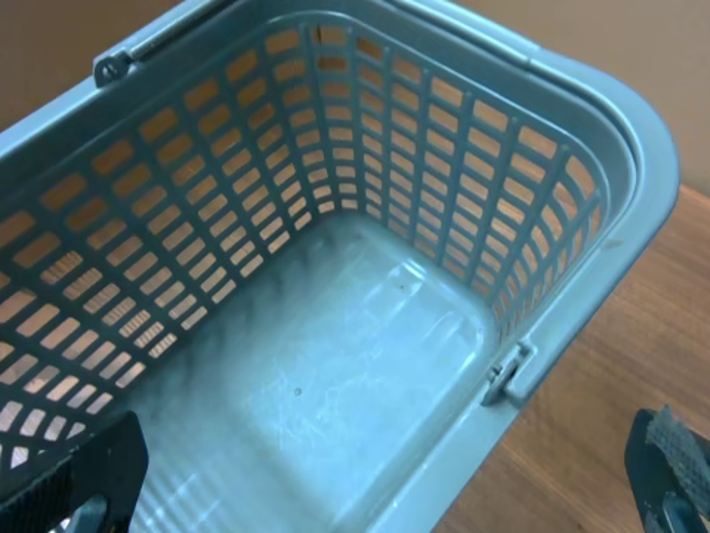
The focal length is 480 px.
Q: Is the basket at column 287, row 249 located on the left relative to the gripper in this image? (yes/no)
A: Yes
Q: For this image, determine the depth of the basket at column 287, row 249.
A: About 49.8 centimetres
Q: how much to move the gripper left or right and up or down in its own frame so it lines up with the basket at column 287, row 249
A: Left by 10.5 centimetres, down by 13.0 centimetres
